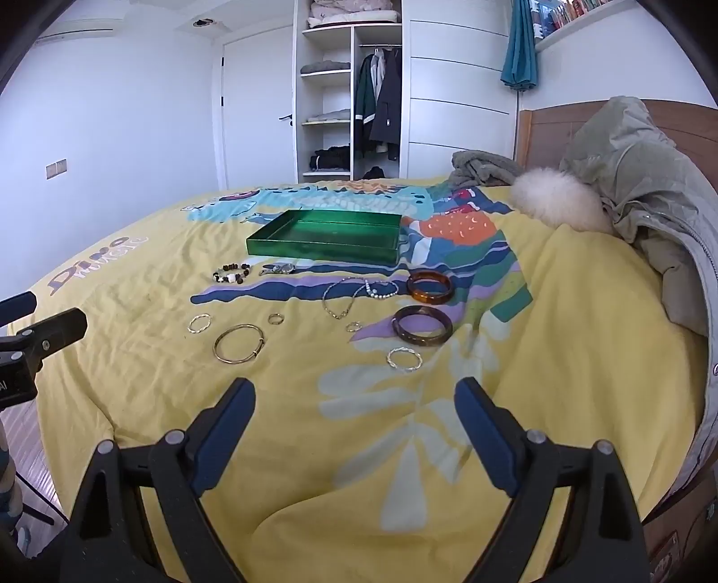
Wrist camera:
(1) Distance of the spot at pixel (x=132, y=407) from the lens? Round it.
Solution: Approximately 23 centimetres.
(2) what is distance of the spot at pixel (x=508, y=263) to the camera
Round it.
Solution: Approximately 38 centimetres.
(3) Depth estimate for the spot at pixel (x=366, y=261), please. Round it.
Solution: Approximately 49 centimetres.
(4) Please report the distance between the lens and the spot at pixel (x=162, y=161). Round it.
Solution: Approximately 165 centimetres.
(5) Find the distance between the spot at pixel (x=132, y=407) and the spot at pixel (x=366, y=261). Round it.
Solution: Approximately 44 centimetres.
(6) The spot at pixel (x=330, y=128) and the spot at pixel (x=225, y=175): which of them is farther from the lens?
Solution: The spot at pixel (x=225, y=175).
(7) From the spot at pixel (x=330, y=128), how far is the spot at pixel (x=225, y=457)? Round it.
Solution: Approximately 240 centimetres.
